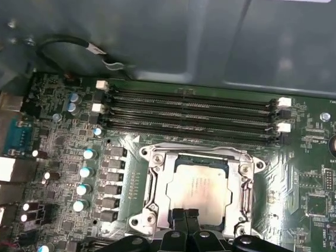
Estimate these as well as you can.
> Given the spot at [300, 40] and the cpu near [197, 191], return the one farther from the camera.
cpu near [197, 191]
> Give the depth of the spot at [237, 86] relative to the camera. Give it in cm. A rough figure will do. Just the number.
20
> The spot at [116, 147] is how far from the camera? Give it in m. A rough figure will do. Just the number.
0.19
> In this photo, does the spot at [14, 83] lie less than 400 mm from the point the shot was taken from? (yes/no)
yes
